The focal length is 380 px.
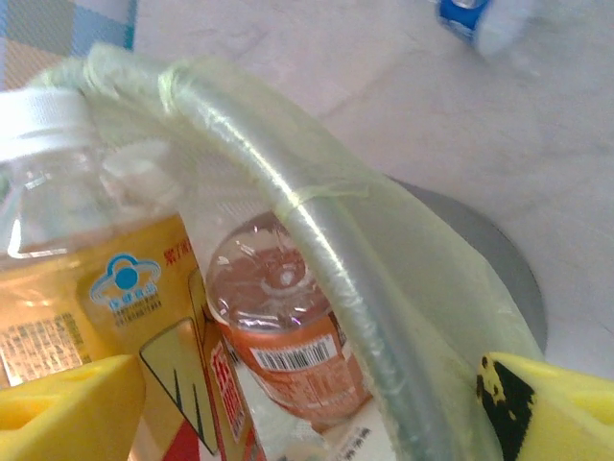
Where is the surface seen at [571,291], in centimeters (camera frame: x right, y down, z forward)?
(19.3, 4.3, 26.9)

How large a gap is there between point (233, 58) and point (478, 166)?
0.340m

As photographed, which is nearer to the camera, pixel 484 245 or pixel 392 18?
pixel 484 245

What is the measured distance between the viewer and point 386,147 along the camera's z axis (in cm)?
35.6

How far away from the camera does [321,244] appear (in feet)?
0.257

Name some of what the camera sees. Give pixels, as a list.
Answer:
- amber bottle (96, 287)
- upturned orange-labelled bottle (287, 331)

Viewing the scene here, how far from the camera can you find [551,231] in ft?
0.905

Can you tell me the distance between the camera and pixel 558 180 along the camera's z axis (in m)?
0.272

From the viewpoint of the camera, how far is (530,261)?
0.284 meters

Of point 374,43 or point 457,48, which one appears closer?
point 457,48

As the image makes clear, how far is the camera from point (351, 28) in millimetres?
376

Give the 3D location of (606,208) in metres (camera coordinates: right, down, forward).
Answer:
(0.209, -0.016, 0.256)

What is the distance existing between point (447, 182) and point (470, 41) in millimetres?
109

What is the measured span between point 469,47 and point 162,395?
1.095 ft

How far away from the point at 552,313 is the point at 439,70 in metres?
0.215

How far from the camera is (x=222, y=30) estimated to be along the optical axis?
49.9 cm

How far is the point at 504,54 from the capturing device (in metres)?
0.293

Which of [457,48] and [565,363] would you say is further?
[457,48]
